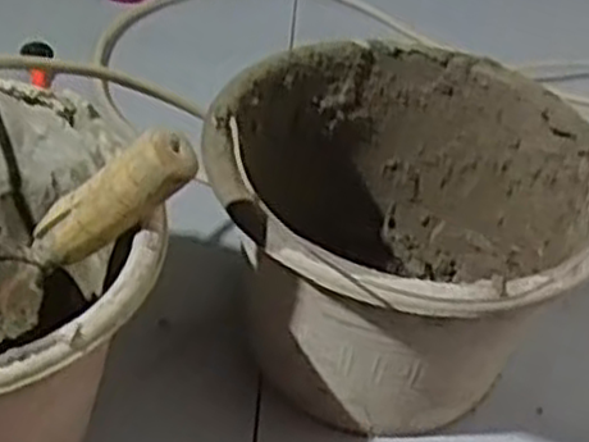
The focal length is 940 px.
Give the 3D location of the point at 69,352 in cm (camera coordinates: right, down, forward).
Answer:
(-11.1, 6.5, 46.2)

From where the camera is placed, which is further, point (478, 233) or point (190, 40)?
point (190, 40)

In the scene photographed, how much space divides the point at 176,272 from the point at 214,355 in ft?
0.28

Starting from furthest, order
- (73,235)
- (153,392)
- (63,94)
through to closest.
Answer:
(153,392)
(63,94)
(73,235)

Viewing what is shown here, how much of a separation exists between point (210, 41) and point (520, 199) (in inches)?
22.82

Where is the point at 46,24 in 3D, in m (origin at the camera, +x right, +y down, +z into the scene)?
(-0.302, -0.238, 1.169)

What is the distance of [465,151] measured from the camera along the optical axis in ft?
2.50

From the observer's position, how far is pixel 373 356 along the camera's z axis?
0.60m

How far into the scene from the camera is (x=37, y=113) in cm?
62.4

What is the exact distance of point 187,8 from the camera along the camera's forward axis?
46.19 inches

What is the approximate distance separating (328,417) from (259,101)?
23.3cm

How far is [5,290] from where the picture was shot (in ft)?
2.32

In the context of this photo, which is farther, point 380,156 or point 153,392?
point 380,156

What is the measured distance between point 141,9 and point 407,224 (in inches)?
20.13

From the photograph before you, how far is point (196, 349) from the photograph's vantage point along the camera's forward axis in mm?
732

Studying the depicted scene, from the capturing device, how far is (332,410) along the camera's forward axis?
669 millimetres

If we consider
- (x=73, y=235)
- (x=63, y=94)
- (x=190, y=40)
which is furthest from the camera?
(x=190, y=40)

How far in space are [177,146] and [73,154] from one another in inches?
5.82

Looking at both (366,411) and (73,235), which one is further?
(366,411)

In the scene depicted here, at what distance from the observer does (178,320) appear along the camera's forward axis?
2.444ft

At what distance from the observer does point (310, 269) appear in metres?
0.54

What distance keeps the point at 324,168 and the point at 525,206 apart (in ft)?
0.53

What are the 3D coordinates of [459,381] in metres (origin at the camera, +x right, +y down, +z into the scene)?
(0.114, 0.111, 0.641)
